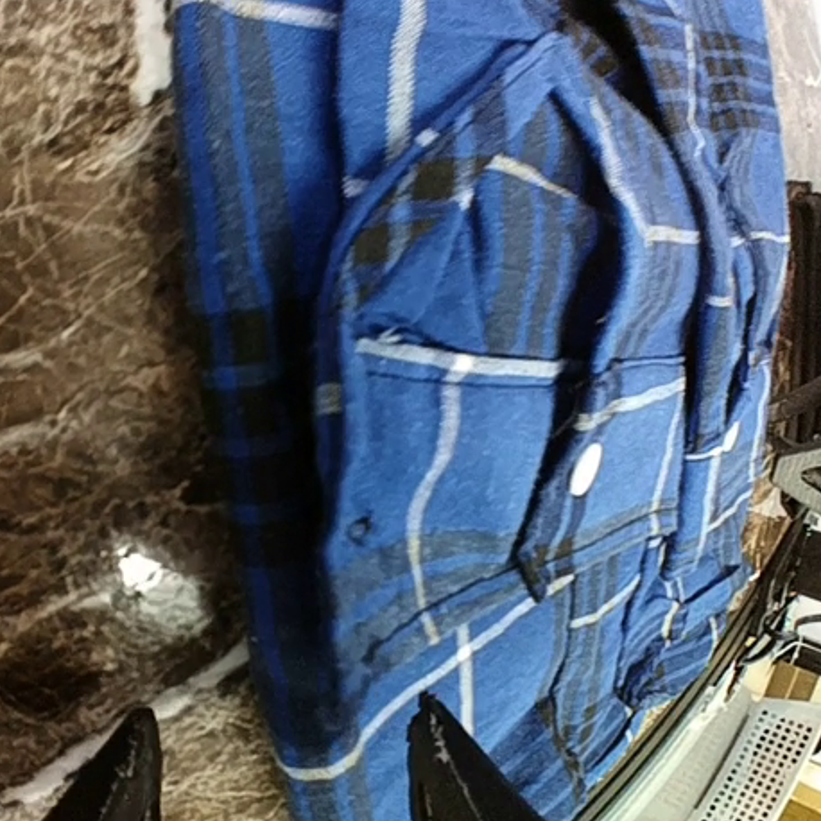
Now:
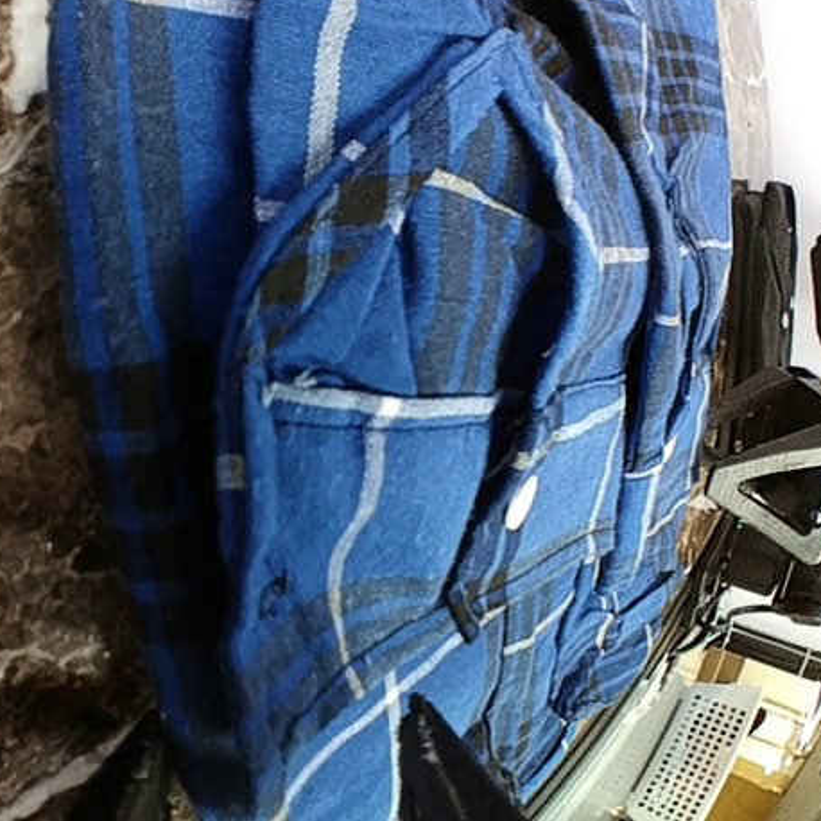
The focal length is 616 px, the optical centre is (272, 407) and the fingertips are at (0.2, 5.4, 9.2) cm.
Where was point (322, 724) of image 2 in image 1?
[400, 659]
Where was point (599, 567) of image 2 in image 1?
[664, 551]
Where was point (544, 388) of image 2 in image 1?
[601, 353]
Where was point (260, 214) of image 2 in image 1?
[349, 190]
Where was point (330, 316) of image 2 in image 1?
[410, 278]
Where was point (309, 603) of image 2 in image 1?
[390, 545]
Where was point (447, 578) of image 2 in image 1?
[517, 536]
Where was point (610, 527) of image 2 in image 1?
[672, 508]
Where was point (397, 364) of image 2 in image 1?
[468, 324]
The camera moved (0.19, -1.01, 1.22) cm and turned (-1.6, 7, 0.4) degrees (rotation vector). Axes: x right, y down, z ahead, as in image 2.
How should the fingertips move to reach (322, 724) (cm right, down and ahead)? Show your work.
In image 1: (400, 659)
Lens distortion: too large to triangulate
Depth: about 9.7 cm
Right of the camera: about 0.9 cm
Down from the camera: about 5.5 cm
From the fingertips = (right, down, depth) - fingertips = (0.9, 5.5, 9.7) - (0.2, 5.4, 9.2) = (0.7, 0.1, 0.5) cm
If I closed now, would that point be between the fingertips? yes
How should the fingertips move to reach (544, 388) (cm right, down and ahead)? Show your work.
In image 1: (601, 353)
Lens distortion: noticeable, but triangulation still works here
With the camera's turn undone = (601, 353) rotated by (1.6, -7, -0.4) degrees = (510, 337)
Disparity in y = 337 - 388 = -51 px
Pixels from centre = 337 - 407 = -70 px
Depth = (focal length * move down - pixels from centre * move ahead) / disparity = (616 * (-1.01) - (-70) * 1.22) / (-51) = (-622.16 - (-85.4)) / (-51) = -536.76 / (-51) = 10.5 cm
Right of the camera: about 4.9 cm
Down from the camera: about -0.4 cm
From the fingertips = (right, down, depth) - fingertips = (4.9, -0.4, 10.5) - (0.2, 5.4, 9.2) = (4.7, -5.8, 1.3) cm
If I closed now, would that point be between the fingertips? no
